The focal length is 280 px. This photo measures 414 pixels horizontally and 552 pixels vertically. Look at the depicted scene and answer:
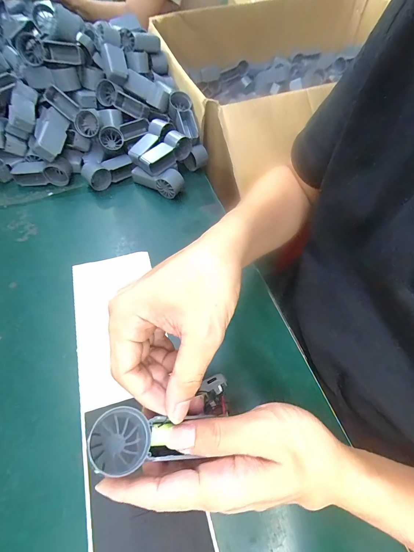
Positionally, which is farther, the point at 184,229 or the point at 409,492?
the point at 184,229

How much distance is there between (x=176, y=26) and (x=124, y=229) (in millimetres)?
614

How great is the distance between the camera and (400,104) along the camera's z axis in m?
0.209

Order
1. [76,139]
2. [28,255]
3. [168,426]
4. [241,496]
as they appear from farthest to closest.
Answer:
[76,139] → [28,255] → [168,426] → [241,496]

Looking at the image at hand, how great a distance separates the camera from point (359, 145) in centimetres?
24.6

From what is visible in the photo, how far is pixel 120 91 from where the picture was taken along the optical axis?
505mm

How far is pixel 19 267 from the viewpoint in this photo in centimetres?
40.0

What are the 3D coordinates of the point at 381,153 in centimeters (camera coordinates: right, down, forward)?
(14.5, -10.2, 23.2)

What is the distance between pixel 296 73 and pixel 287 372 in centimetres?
89.4

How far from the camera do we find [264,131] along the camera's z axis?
472mm

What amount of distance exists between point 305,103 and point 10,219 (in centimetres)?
52.5

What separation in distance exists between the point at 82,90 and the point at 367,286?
556 mm

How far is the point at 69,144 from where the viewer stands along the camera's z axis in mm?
473

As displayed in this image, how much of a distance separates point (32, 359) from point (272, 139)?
484mm

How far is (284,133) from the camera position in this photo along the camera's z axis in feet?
1.573

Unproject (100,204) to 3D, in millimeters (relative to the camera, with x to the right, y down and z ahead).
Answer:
(-180, -121, 471)

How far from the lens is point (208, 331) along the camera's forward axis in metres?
0.180

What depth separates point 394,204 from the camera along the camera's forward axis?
23.1 centimetres

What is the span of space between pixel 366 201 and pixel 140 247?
30.2cm

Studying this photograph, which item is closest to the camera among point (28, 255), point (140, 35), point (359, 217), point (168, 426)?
point (168, 426)

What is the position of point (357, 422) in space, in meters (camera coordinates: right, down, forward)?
(0.158, 0.154, 0.293)

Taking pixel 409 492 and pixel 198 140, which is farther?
pixel 198 140

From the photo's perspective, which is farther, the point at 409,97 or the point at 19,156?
the point at 19,156
